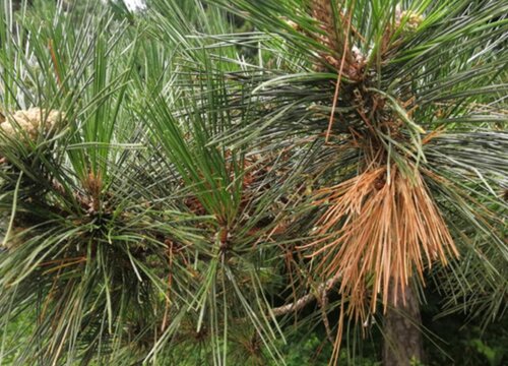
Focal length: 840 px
Seen from the camera, the brown branch near x=307, y=297 lies at a depth of 94.7 cm.
